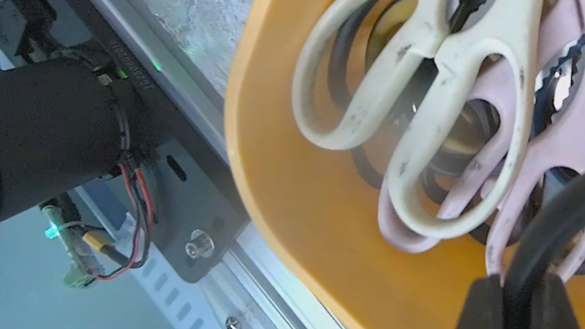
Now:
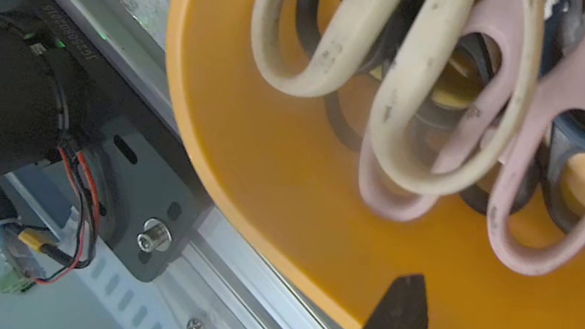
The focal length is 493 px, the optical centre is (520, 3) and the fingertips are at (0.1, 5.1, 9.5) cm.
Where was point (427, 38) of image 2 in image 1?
[437, 108]
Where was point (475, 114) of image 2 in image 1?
[477, 167]
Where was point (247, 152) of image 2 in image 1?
[287, 192]
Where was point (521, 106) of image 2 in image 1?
[514, 167]
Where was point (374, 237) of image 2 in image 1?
[390, 266]
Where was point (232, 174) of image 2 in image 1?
[271, 205]
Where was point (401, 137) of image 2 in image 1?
[414, 188]
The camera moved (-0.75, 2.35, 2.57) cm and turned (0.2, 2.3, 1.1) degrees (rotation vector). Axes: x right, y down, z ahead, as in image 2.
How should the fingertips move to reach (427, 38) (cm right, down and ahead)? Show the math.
Match in image 1: (437, 108)
Lens distortion: small, but non-square pixels can throw off triangulation
Depth ~ 13.2 cm
Right of the camera = (x - centre x) * depth / focal length = (427 - 520) * 13.2 / 493 = -2.5 cm
Down from the camera = (y - centre y) * depth / focal length = (38 - 3) * 13.2 / 493 = 0.9 cm
Offset = (right, down, depth) - fingertips = (-2.5, 0.9, 13.2) - (0.1, 5.1, 9.5) = (-2.6, -4.2, 3.7) cm
Between the fingers? no
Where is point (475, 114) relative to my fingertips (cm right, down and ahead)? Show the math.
Match in image 1: (477, 167)
Lens distortion: small, but non-square pixels can throw off triangulation
Depth ~ 14.4 cm
Right of the camera ~ -1.3 cm
Down from the camera ~ 3.0 cm
Offset = (right, down, depth) - fingertips = (-1.3, 3.0, 14.4) - (0.1, 5.1, 9.5) = (-1.4, -2.1, 4.9) cm
Between the fingers? no
